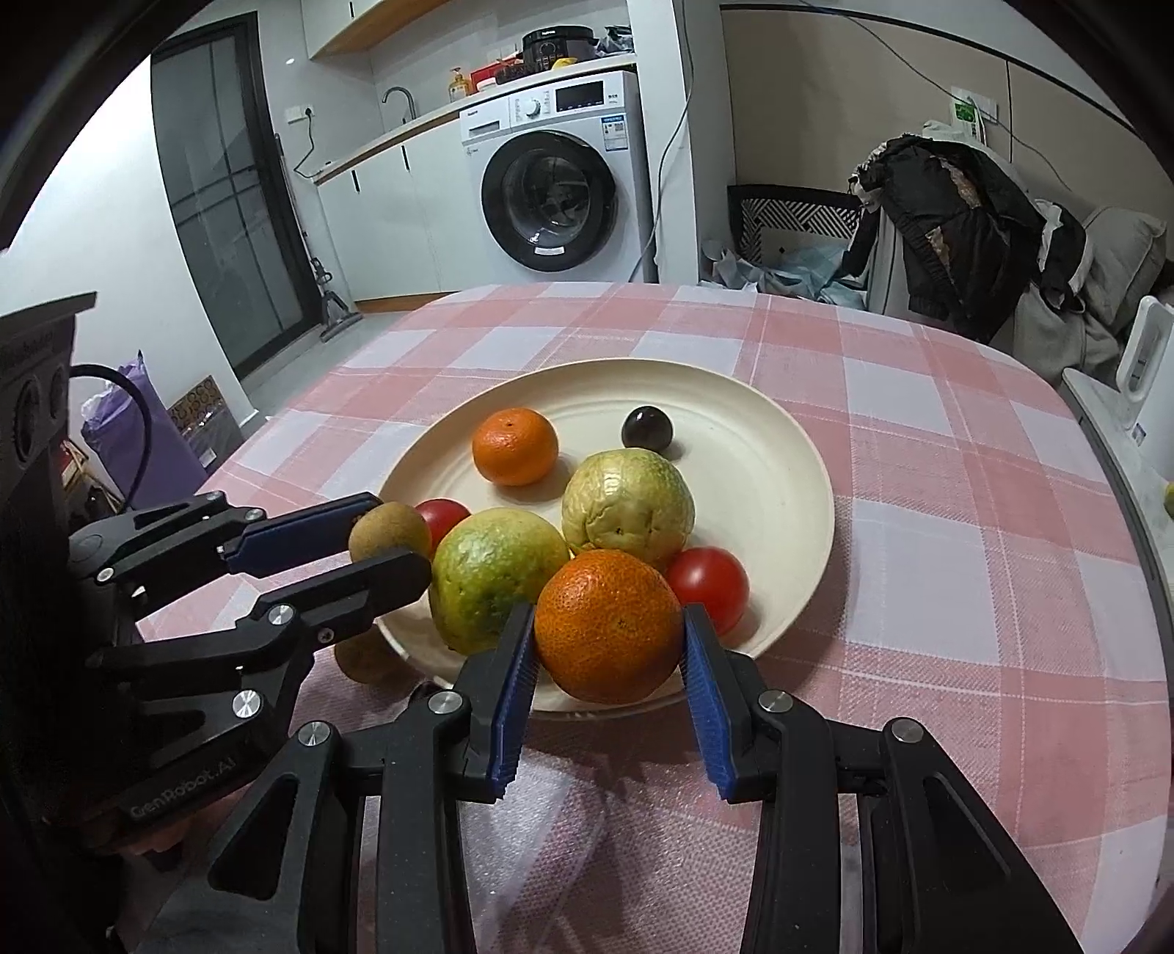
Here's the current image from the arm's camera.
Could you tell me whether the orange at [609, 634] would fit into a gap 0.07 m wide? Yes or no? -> Yes
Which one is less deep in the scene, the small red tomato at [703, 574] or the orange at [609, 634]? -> The nearer one is the orange.
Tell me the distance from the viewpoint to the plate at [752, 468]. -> 0.217 m.
